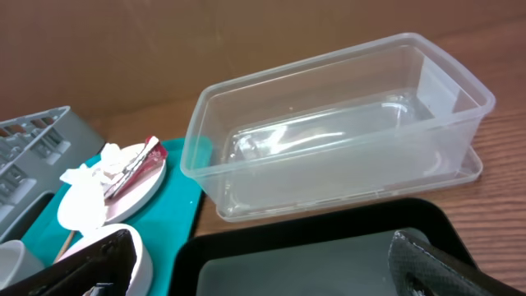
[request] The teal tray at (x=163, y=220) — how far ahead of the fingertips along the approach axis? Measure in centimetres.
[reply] 23.3 cm
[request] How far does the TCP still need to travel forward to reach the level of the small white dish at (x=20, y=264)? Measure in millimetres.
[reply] 162 mm
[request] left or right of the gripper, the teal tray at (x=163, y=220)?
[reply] left
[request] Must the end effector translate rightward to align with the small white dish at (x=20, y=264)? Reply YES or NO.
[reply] NO
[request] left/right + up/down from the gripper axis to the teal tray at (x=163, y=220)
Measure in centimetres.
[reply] 14.3 cm to the left and 18.6 cm down
